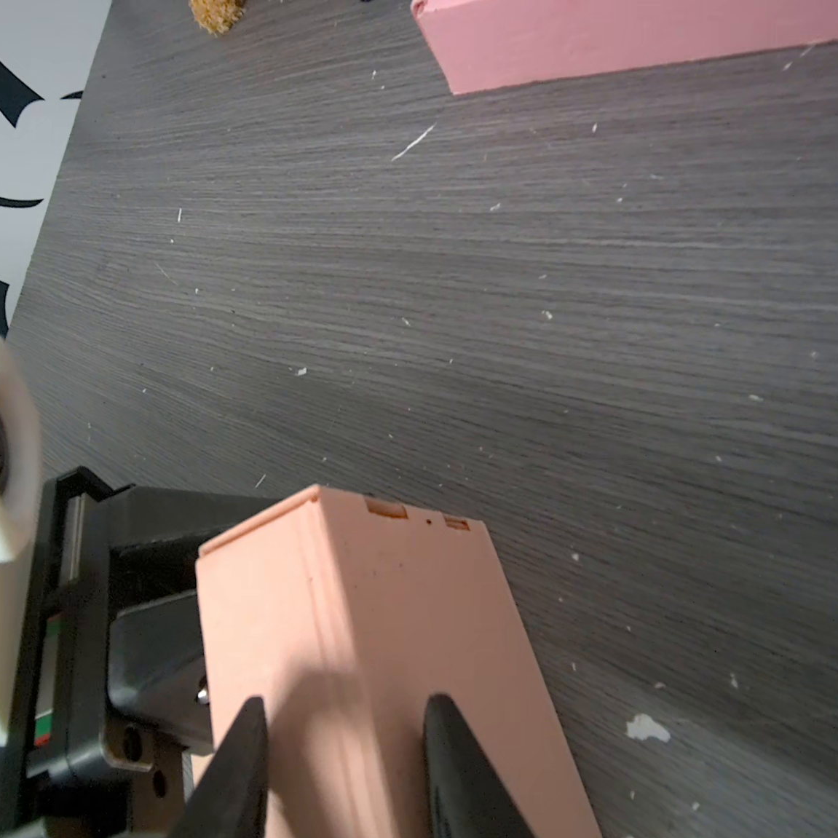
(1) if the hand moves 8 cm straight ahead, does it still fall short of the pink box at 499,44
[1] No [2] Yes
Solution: 2
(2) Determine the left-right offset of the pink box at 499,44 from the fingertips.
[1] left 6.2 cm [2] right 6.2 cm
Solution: 2
